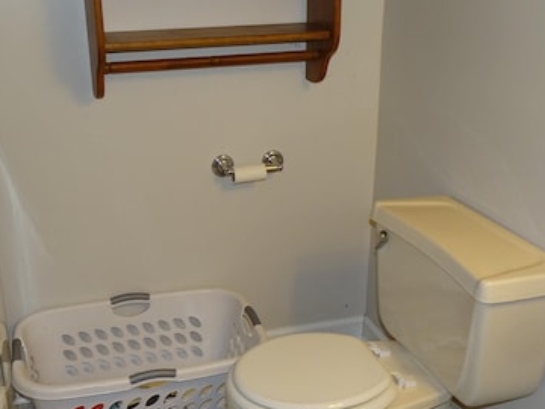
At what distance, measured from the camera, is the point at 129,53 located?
6.56 feet

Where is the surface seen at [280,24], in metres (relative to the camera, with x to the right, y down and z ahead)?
(0.03, -0.54, 2.12)

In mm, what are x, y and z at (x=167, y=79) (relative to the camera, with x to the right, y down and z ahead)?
(-306, -364, 2050)

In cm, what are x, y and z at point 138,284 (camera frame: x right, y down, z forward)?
(-43, 25, 225)

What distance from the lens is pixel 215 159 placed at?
2172mm

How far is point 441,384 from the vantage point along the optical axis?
175 cm

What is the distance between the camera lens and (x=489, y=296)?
58.2 inches

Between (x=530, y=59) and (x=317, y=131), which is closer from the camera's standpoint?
(x=530, y=59)

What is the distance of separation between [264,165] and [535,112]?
0.86 meters

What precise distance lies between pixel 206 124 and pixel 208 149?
0.25 ft

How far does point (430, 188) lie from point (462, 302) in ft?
1.78

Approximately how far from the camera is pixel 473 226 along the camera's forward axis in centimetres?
174

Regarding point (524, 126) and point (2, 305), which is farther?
point (2, 305)

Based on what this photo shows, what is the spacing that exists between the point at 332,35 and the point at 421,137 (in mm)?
394

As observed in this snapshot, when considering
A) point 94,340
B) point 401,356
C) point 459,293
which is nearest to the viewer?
point 459,293

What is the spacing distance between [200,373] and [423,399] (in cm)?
60

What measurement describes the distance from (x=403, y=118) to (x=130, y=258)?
950mm

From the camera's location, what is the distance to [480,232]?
171 cm

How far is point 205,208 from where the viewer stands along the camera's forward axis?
2.23m

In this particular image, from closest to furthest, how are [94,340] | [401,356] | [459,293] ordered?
[459,293], [401,356], [94,340]

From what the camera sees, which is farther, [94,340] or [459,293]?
[94,340]

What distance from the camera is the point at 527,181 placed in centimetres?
164

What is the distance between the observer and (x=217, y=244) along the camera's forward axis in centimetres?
228
